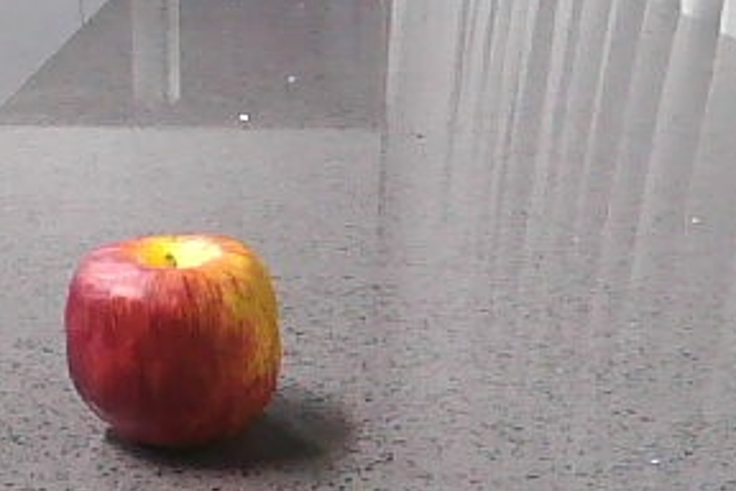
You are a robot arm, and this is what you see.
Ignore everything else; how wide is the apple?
Approx. 6.9 cm.

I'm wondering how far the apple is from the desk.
Approx. 20.5 cm.

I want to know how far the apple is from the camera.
Approx. 38.9 cm.

